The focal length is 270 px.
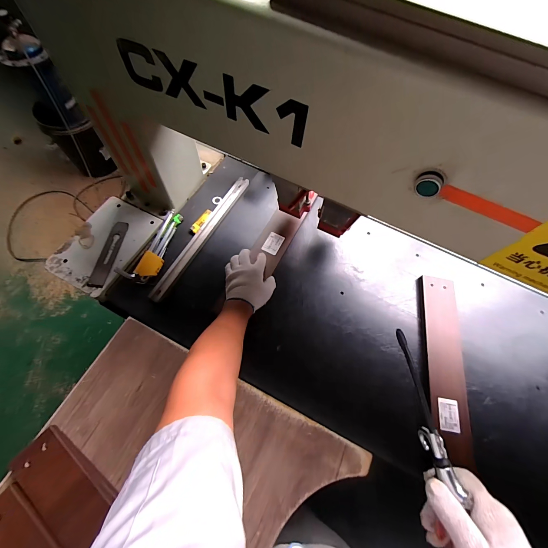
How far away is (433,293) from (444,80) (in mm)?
531

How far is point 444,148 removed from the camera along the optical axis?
0.941ft

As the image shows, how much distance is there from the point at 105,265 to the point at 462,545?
79.5 centimetres

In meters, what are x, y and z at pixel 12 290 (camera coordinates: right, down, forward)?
(-1.656, 0.106, 1.706)

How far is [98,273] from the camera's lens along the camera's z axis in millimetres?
662

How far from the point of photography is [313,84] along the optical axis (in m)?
0.29

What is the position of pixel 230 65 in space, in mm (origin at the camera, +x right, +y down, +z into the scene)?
(-52, -248, 320)

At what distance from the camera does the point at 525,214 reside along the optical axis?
30.1cm

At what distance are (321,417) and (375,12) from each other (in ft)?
2.05

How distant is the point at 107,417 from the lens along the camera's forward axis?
0.55 meters

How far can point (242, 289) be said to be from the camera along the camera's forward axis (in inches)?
22.85

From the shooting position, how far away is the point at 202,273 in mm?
670

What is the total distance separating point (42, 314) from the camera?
159.8cm

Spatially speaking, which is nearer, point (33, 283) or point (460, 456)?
point (460, 456)

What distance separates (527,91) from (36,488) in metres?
0.85

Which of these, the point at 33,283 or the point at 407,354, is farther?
the point at 33,283

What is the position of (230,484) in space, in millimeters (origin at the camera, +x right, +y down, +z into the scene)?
(-41, 198, 252)

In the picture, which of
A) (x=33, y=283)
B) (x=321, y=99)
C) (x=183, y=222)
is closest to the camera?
(x=321, y=99)

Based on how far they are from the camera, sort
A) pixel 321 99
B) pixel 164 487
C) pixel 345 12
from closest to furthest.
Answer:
1. pixel 164 487
2. pixel 345 12
3. pixel 321 99

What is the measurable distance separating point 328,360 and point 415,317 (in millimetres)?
247

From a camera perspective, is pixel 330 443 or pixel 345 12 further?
pixel 330 443

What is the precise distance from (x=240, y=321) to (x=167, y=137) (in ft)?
1.43

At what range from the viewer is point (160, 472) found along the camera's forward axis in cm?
23.2
